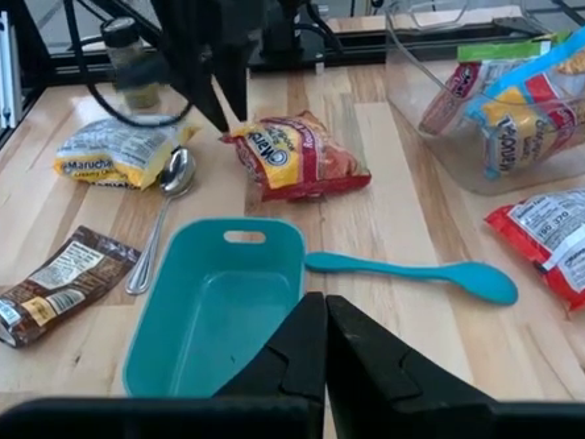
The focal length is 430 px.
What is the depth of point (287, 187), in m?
0.405
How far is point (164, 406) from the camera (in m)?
0.034
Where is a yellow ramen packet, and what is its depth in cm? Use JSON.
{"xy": [115, 153], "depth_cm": 44.4}
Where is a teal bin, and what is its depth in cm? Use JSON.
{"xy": [228, 285], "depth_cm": 36.4}
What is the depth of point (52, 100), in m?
0.617
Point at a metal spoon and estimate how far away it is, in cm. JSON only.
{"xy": [178, 170], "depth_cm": 45.4}
